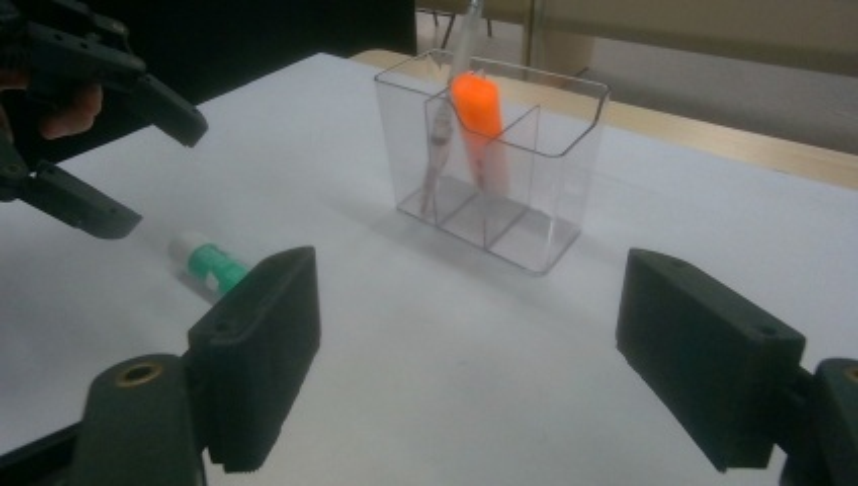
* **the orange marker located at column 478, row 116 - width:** 2 centimetres
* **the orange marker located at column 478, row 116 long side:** 6 centimetres
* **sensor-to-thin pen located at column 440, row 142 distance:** 26 centimetres
